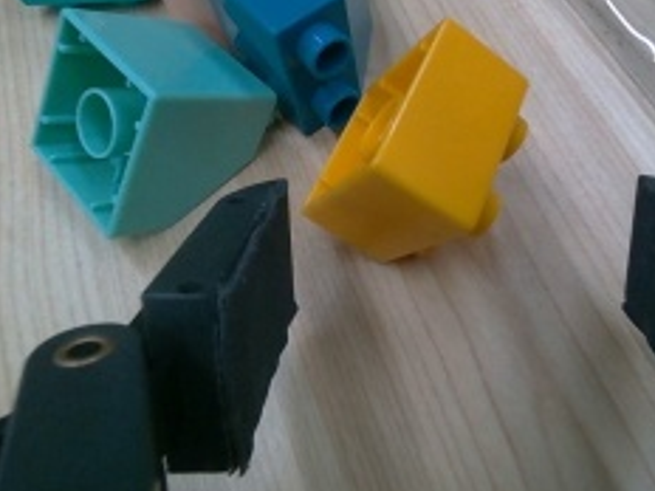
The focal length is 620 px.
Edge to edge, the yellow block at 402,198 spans 2.6 centimetres.
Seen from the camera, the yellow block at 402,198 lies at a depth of 9.2 centimetres.
